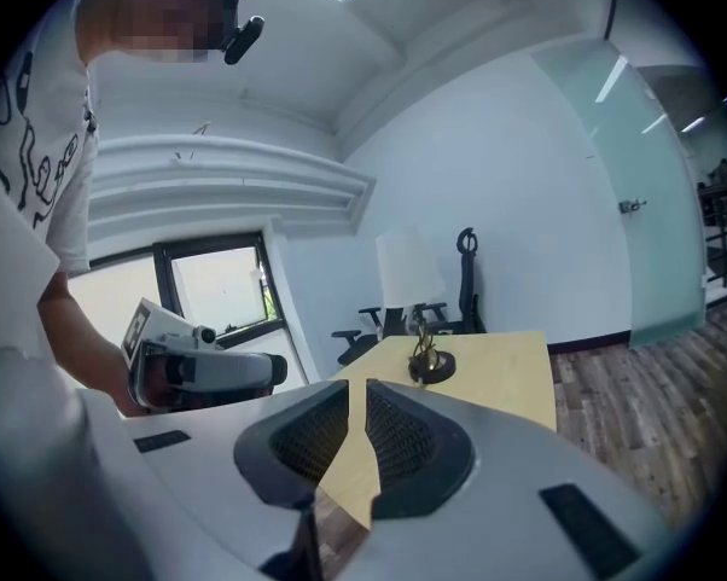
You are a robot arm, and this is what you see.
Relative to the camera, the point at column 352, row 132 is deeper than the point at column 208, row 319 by 0.49m.
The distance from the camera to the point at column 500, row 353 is 0.41m.
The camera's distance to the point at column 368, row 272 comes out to 2.14m.
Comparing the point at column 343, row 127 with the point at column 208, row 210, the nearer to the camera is the point at column 208, row 210.
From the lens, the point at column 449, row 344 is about 0.56m away.
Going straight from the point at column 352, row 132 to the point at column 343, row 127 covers 0.21m.
